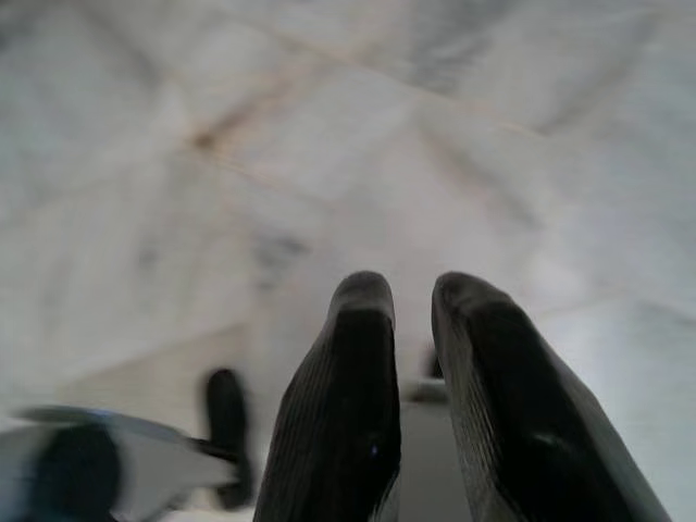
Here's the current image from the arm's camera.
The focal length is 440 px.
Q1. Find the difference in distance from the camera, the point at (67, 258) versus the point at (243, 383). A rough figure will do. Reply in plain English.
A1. Roughly 14 centimeters farther from the camera.

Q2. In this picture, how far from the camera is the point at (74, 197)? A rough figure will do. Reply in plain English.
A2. I'd say 80 centimeters.

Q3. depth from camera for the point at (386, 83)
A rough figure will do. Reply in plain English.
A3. Depth: 74 centimeters.

